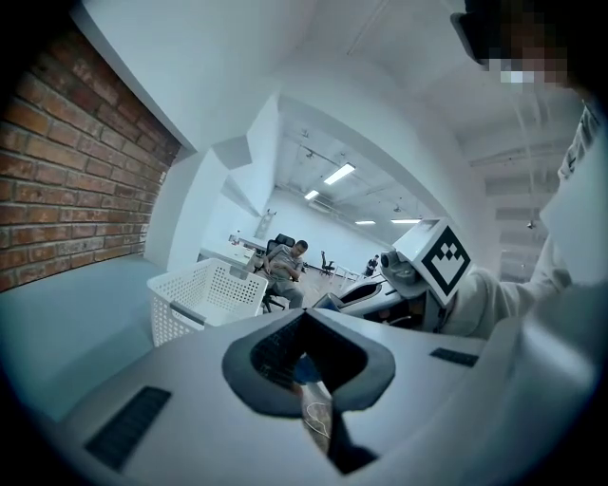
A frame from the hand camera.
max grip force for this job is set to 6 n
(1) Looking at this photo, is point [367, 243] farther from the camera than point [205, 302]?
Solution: Yes.
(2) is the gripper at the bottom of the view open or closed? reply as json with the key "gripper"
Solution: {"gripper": "closed"}
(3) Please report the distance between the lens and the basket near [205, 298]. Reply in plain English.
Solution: 0.53 metres.
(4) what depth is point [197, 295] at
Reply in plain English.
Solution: 0.47 metres, roughly.
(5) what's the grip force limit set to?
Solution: 6 n
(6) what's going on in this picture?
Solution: a fisheye view from a gripper shows a white room with a brick wall on the left, a white plastic basket, a person seated in an office chair and another person close by on the right with a device carrying a black and white marker.
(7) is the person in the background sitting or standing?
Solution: sitting down
